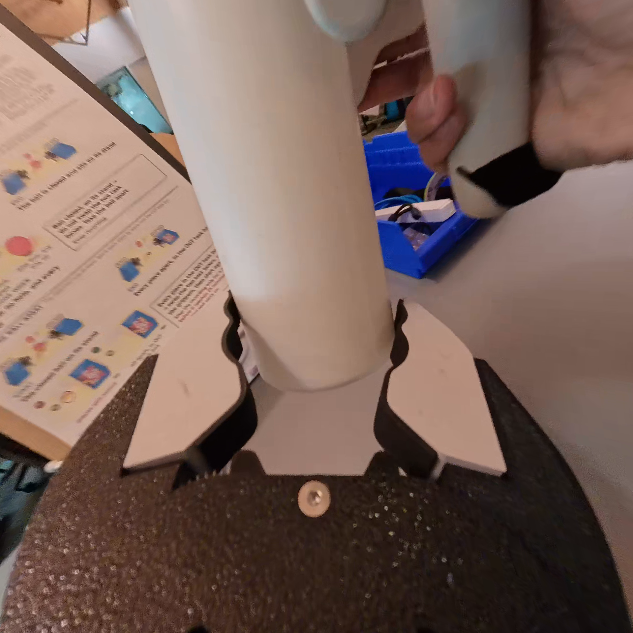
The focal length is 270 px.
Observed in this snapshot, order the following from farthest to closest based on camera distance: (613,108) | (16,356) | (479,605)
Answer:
(16,356) > (613,108) > (479,605)

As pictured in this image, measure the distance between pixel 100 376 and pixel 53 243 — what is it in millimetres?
141

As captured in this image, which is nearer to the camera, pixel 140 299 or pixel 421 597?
pixel 421 597

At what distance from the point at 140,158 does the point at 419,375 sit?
1.224 ft

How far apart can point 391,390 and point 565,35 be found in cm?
13.4

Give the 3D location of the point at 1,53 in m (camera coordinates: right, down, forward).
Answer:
(-0.324, -0.271, 0.273)

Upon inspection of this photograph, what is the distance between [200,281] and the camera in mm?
310

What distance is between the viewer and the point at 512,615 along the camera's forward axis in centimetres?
3.7

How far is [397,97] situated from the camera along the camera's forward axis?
0.143 meters

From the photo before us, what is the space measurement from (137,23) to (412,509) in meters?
0.140

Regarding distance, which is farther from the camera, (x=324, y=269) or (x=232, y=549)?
(x=324, y=269)

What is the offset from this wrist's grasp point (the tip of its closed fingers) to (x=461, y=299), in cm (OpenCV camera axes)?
(17.2, -1.0, 17.2)

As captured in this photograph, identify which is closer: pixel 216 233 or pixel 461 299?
pixel 216 233

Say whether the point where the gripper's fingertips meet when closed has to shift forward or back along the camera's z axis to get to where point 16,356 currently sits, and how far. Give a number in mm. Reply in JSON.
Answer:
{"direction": "forward", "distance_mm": 102}

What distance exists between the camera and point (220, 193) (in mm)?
86

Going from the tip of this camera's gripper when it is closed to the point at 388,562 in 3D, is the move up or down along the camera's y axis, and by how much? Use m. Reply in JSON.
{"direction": "down", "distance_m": 0.049}

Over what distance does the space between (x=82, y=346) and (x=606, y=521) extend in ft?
1.429

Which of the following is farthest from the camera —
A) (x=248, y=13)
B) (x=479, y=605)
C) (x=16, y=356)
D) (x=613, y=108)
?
(x=16, y=356)

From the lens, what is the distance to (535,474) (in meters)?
0.056

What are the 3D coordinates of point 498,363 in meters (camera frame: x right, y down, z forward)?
(0.172, 0.045, 0.252)

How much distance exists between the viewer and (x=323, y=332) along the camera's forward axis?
10.1 cm

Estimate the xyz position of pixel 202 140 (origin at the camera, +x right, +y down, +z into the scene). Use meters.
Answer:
(-0.035, -0.053, 0.081)

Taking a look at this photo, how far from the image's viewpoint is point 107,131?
29.1 centimetres

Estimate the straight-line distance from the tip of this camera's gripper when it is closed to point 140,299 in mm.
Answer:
237

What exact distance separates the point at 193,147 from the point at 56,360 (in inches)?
11.36

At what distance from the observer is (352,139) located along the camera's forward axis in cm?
8.7

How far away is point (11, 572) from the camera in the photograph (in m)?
0.387
